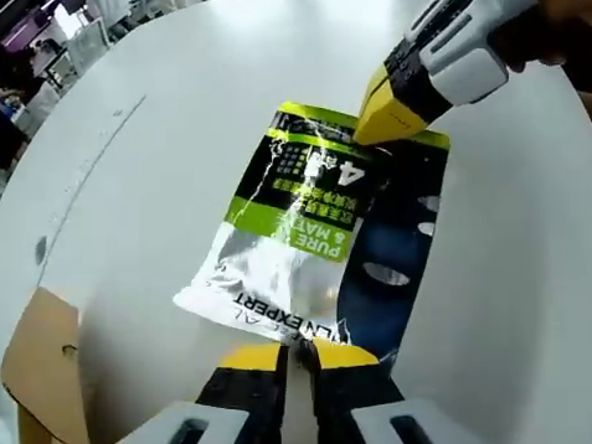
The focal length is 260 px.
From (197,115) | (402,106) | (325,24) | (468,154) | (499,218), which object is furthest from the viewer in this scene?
(325,24)

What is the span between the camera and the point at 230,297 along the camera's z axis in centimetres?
13.5

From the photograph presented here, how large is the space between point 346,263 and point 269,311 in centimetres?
4.9

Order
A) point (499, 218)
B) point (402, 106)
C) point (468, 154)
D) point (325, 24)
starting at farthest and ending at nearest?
point (325, 24) > point (468, 154) > point (499, 218) > point (402, 106)

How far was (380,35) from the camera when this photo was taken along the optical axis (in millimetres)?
240

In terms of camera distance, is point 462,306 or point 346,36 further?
point 346,36

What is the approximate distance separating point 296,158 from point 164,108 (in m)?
0.196

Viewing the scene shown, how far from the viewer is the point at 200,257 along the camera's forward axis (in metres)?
0.161

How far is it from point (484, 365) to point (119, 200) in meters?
0.303

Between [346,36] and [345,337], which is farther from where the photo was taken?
[346,36]

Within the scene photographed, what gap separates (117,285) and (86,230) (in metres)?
0.089

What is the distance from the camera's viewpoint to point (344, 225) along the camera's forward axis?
0.145 metres

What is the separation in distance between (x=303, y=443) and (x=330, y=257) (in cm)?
10.7

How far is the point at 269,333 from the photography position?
0.130m

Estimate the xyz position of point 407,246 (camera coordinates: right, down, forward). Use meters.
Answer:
(0.061, 0.013, 0.135)

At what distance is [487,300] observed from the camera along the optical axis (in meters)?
0.114

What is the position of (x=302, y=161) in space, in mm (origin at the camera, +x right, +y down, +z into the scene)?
(4, -38, 162)

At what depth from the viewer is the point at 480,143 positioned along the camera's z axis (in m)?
0.156

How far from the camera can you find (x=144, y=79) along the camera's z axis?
12.35 inches

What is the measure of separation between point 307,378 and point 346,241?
0.078 m

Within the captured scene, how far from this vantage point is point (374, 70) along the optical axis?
209 millimetres

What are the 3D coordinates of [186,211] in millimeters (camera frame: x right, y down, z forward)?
(-79, -8, 179)

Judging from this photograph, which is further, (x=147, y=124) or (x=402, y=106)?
(x=147, y=124)
